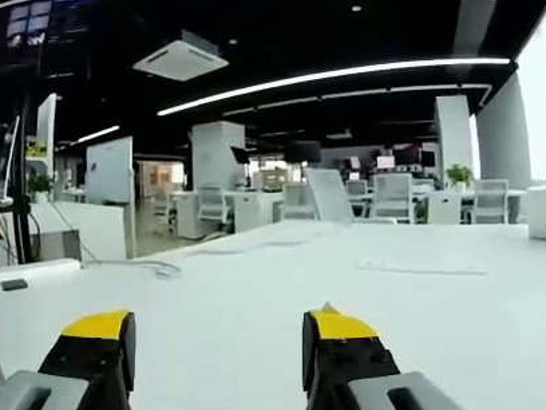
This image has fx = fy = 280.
Input: The spot at pixel (309, 188) — depth?
a. 16 feet b. 5 feet c. 9 feet d. 3 feet
Output: b. 5 feet
Input: Looking at this photo, would you say the spot at pixel (244, 172) is nearer to the camera than the spot at pixel (2, 263)?
a. No b. Yes
Output: a. No
Input: How far is the spot at pixel (218, 252) from me, looking through this camera?
a. 2 feet b. 3 feet
Output: a. 2 feet
Input: distance camera the spot at pixel (162, 241)
a. 13 feet b. 25 feet
Output: a. 13 feet
